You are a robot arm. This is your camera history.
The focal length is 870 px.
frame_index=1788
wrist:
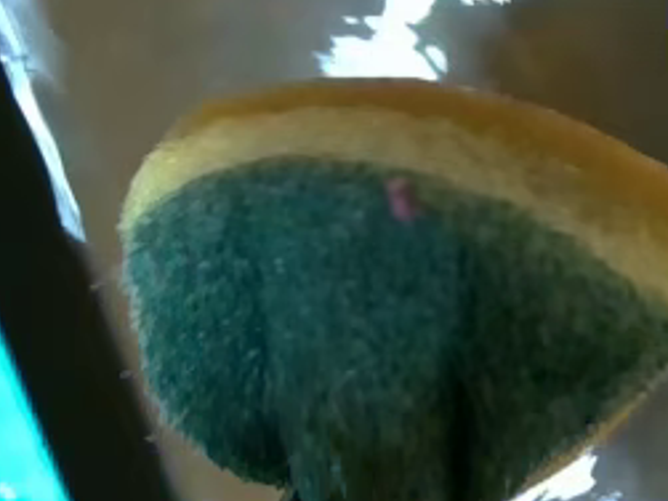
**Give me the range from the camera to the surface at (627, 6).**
0.198 meters

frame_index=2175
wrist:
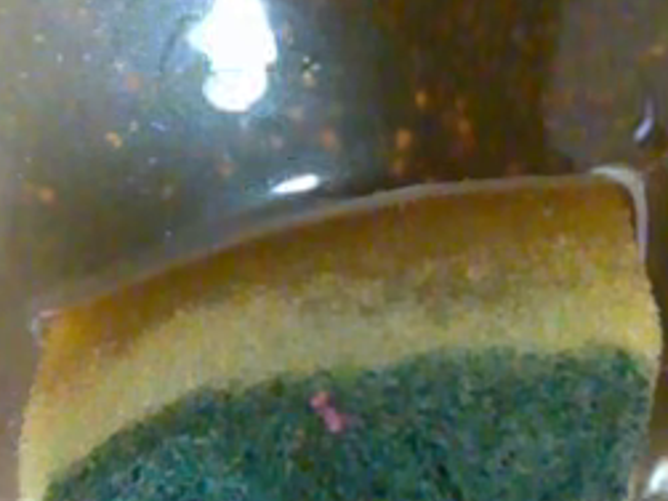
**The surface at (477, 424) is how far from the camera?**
0.071 meters

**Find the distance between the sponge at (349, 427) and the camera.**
0.072 meters

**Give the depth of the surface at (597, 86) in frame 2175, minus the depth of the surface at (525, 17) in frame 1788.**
-0.125 meters

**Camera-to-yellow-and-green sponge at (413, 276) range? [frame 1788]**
0.084 meters

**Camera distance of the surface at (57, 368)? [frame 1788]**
0.233 meters

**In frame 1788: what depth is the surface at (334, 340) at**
0.084 meters

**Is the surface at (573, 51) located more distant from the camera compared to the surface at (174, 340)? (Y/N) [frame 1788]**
Y

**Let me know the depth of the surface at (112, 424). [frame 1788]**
0.250 meters

